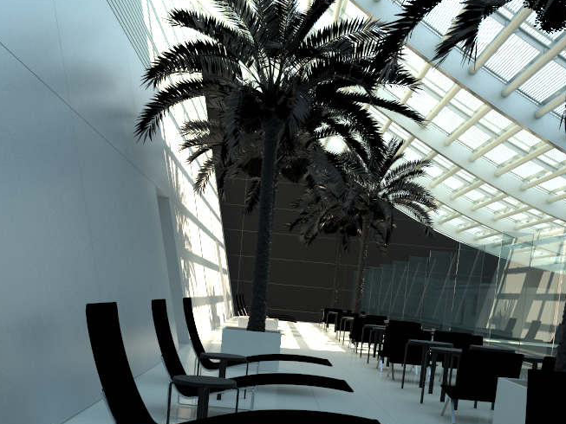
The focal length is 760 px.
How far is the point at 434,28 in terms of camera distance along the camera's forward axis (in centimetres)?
1980

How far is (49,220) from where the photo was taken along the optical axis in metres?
7.27

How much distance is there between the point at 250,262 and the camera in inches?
1489

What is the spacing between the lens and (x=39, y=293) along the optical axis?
21.3 ft

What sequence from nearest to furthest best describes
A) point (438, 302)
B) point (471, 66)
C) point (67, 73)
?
point (67, 73) < point (438, 302) < point (471, 66)

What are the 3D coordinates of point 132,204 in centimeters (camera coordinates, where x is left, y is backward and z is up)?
(237, -1213, 11)

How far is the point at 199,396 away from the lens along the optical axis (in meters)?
6.16

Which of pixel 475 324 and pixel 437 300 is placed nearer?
pixel 475 324

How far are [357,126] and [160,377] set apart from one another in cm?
554

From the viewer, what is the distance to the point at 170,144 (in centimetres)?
1919

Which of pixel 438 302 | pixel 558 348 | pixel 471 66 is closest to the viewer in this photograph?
pixel 558 348

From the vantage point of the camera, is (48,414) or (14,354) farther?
(48,414)

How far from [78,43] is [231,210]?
28.1m

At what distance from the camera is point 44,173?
7396 mm

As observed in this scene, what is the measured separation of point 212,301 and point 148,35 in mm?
9724

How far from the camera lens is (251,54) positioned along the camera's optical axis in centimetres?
1279

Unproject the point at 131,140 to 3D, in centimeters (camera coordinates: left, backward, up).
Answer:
(253, -1311, 116)

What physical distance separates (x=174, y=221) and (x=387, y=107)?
6.21m

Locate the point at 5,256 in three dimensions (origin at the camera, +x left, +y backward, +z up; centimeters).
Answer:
(214, -584, -33)

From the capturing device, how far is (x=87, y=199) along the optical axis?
9058mm

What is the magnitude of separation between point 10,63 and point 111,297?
11.0ft

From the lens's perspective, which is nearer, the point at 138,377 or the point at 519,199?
the point at 138,377

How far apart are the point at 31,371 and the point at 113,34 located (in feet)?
27.3
